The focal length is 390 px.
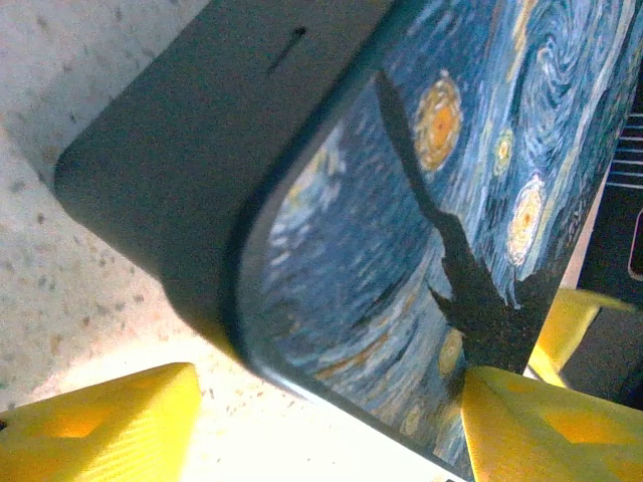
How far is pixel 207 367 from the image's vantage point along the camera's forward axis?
129 millimetres

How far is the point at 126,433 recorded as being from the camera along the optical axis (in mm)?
62

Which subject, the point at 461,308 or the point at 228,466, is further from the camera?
the point at 228,466

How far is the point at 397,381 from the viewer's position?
66mm

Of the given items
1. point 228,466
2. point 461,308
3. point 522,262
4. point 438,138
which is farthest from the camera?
point 228,466

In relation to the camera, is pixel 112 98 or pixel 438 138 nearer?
pixel 438 138

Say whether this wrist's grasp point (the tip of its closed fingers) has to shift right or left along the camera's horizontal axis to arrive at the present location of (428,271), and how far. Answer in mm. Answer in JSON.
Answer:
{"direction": "right", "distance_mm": 16}

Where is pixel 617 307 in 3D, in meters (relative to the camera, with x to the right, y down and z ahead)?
(0.138, 0.031, 0.180)

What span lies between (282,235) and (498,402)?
58mm

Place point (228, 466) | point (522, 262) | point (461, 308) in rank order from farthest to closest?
point (228, 466) → point (522, 262) → point (461, 308)

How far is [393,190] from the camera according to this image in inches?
2.04

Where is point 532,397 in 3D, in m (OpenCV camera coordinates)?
(0.039, 0.029, 0.072)

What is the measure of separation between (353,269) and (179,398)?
5.6 centimetres

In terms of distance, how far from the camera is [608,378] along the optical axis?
17.8cm

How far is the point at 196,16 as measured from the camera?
9.9 centimetres

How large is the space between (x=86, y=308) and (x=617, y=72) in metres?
0.170

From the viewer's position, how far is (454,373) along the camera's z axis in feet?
0.277

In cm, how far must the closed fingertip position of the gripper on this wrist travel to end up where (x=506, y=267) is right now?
5.1

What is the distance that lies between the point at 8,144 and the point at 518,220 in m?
0.112

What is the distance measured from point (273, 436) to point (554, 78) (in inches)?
6.13

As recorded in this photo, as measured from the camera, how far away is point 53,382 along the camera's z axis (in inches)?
3.79

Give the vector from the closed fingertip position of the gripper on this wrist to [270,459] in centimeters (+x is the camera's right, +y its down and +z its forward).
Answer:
(-2.2, 5.7, 6.9)

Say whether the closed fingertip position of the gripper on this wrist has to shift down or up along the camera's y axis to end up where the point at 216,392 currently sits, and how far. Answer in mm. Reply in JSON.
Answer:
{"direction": "down", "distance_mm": 18}

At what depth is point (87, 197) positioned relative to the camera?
75mm

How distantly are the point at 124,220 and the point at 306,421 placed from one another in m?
0.142

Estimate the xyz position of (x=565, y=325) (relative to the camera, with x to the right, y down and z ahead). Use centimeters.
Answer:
(11.3, 4.0, 18.0)

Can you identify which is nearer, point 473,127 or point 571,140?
point 473,127
